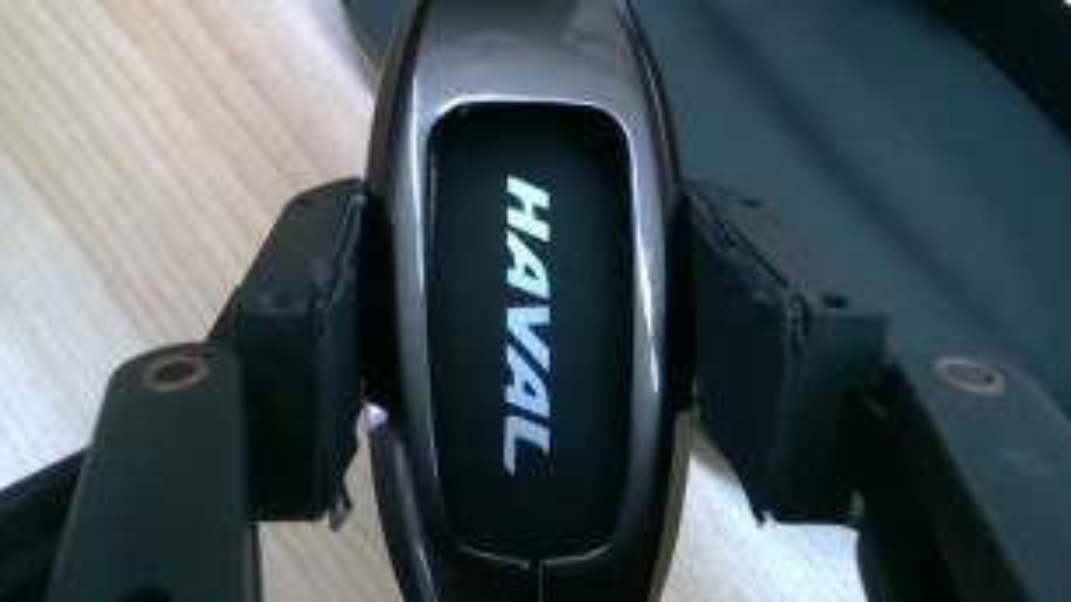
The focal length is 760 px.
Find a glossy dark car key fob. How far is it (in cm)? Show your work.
Location: (526, 386)
Opposite edges: (372, 280), (666, 280)
Size in the image = 666 - 372 = 294 px
True size ≈ 3.2 cm
Depth = focal length * true size / size in the image = 760 * 3.2 / 294 = 8.3 cm
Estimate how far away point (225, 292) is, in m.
0.23
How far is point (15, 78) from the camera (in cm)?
25.3
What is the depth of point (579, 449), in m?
0.08
